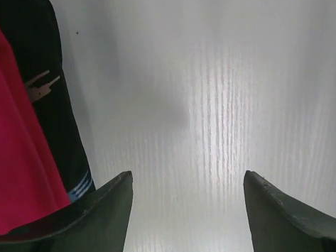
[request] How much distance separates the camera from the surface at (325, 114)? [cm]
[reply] 19.7
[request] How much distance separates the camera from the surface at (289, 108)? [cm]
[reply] 19.2
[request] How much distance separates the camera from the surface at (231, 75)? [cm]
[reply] 17.6
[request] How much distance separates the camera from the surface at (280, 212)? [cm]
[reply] 8.6
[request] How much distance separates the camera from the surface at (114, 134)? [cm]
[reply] 17.4
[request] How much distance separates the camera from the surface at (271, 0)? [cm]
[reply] 16.9
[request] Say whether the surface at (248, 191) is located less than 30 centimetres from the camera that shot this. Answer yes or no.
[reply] yes
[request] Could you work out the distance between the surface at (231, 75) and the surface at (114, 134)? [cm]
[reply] 8.3
